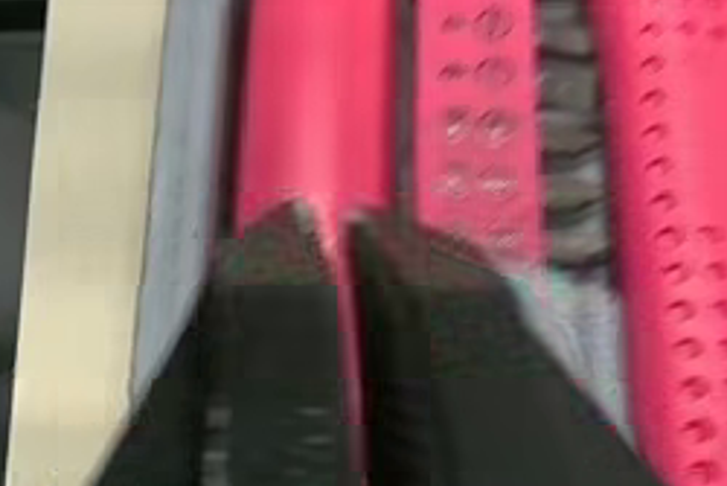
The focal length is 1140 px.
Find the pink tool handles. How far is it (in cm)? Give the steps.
Position in the image: (321, 74)
Opposite edges: (239, 84), (393, 89)
Apparent size = √((393 − 239)² + (89 − 84)²) = 154 px
Real size ≈ 2.1 cm
Distance = focal length × real size ÷ apparent size = 1140 × 2.1 ÷ 154 = 15.5 cm
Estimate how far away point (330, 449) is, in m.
0.064
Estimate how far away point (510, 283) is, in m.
0.080
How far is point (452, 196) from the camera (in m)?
0.148
